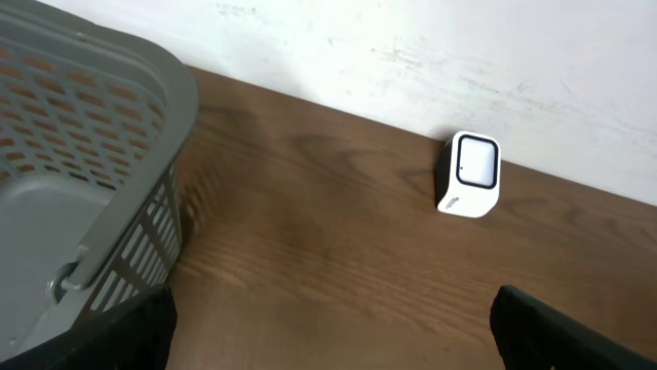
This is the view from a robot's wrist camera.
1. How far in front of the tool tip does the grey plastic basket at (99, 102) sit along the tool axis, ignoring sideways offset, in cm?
26.9 cm
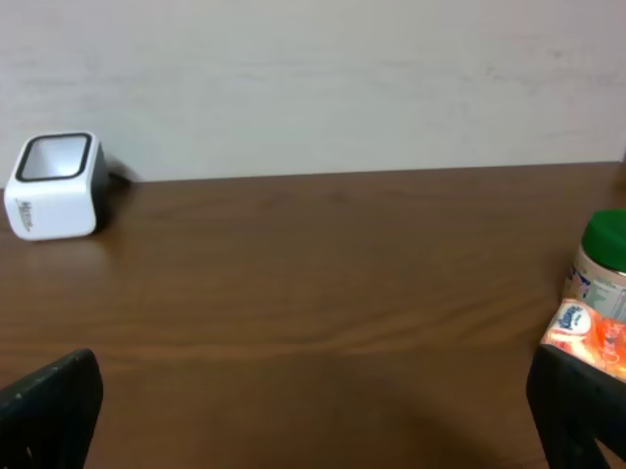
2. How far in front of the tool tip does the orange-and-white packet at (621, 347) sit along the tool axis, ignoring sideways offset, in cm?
16.4 cm
